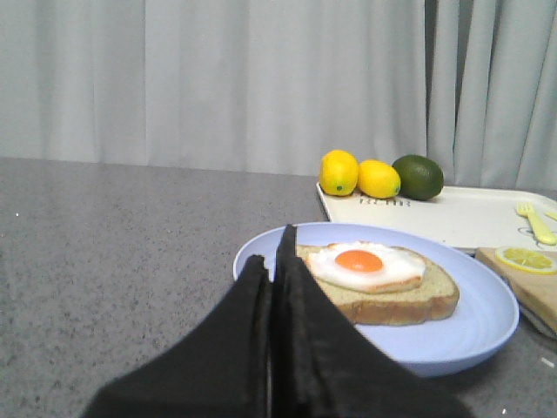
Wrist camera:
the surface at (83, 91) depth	75cm
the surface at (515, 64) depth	77cm
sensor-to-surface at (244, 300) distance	9cm
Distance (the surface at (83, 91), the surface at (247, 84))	29cm
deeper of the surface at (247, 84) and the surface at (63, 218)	The surface at (247, 84)
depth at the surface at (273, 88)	76cm
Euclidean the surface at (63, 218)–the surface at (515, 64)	77cm
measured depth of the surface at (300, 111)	78cm
